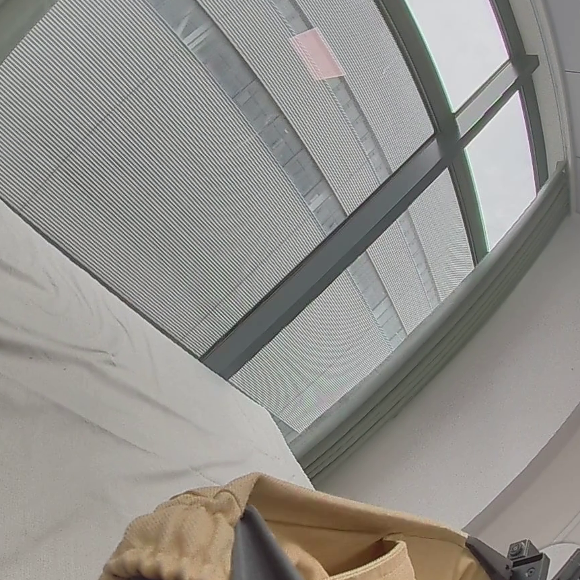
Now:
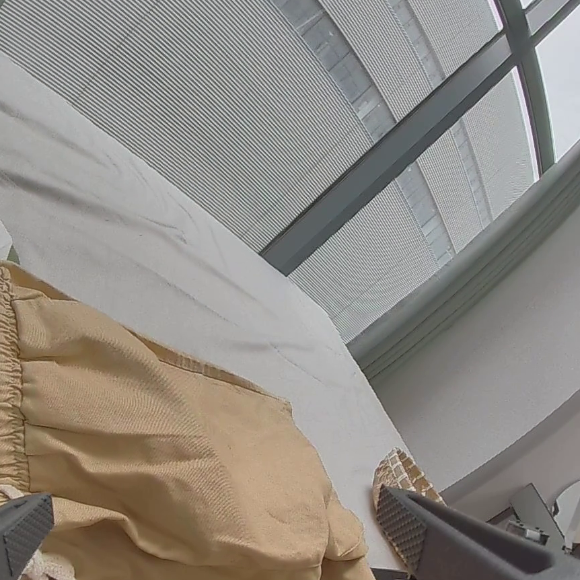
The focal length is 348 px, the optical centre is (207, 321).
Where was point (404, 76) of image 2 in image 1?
[352, 171]
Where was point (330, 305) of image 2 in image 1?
[286, 391]
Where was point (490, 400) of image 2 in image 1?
[450, 476]
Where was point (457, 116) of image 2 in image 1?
[403, 208]
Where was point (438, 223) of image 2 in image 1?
[388, 306]
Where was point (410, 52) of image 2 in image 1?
[358, 149]
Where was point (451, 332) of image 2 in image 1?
[408, 412]
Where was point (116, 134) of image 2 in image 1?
[69, 236]
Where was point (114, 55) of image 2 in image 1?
[69, 161]
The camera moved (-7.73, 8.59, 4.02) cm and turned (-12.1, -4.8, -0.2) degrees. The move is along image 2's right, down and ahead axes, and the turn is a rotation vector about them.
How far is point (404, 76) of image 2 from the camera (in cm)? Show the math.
Match in image 1: (352, 171)
Lens distortion: too large to triangulate
Depth ~ 110.0 cm
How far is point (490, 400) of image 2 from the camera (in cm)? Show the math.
Match in image 1: (450, 476)
Lens distortion: too large to triangulate
Depth ~ 150.3 cm
